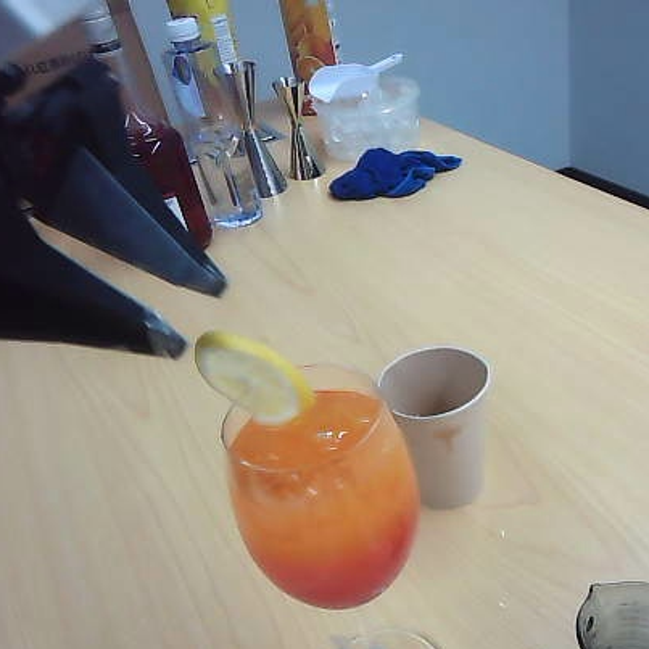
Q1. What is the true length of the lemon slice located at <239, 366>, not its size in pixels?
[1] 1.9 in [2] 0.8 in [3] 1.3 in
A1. 1

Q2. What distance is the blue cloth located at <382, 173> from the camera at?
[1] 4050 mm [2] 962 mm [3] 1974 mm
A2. 2

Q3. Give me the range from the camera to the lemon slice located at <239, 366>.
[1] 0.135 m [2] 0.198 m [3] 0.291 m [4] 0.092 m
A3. 3

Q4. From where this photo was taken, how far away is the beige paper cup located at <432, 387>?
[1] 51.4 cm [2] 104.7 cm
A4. 1

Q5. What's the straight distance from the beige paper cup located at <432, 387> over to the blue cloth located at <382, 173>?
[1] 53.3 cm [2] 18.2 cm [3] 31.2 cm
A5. 1

